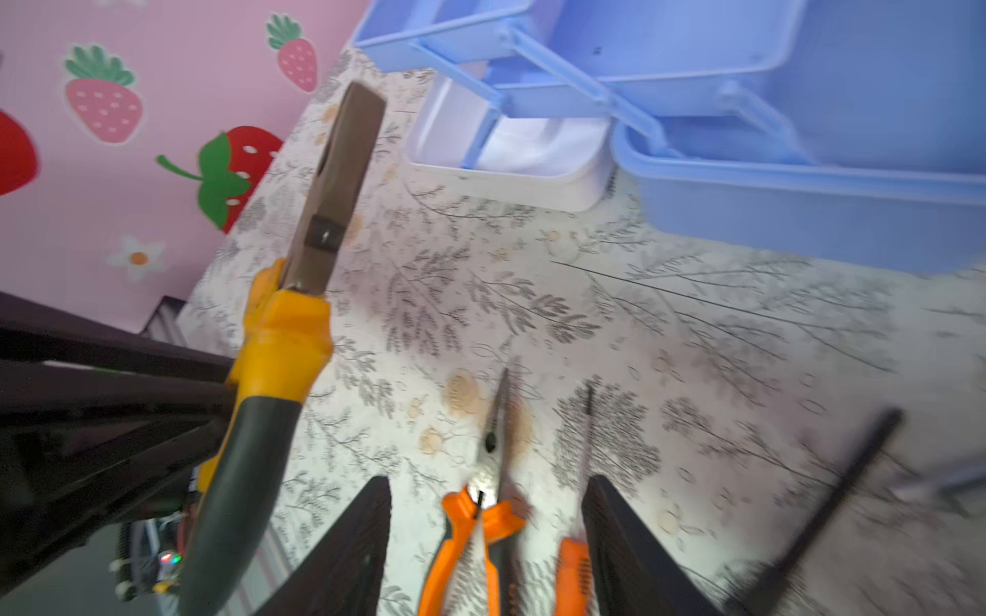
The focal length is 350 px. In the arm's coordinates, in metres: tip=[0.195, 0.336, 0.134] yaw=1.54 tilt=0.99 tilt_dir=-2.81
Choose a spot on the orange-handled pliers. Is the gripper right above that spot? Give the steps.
Orange-handled pliers: pixel (477, 499)
Where the gripper would land: (587, 483)
Error right in the picture ≈ -0.060 m
Error up in the picture ≈ -0.008 m
Picture right, in the arm's axes = (cos(yaw), sin(yaw)) = (cos(1.54), sin(1.54)) = (0.031, 1.000)
Picture up, in the arm's axes = (-sin(yaw), cos(yaw)) = (-1.000, 0.031)
Move = error right × picture right + error up × picture up = -0.060 × (0.031, 1.000) + (-0.008) × (-1.000, 0.031) = (0.006, -0.060) m
Target = tip + move = (0.195, 0.336) + (0.006, -0.060) = (0.201, 0.276) m
Length of the move = √(0.006² + (-0.060)²) = 0.060 m
Lined up (within 0.02 m)? 0.060 ≥ 0.02, so no
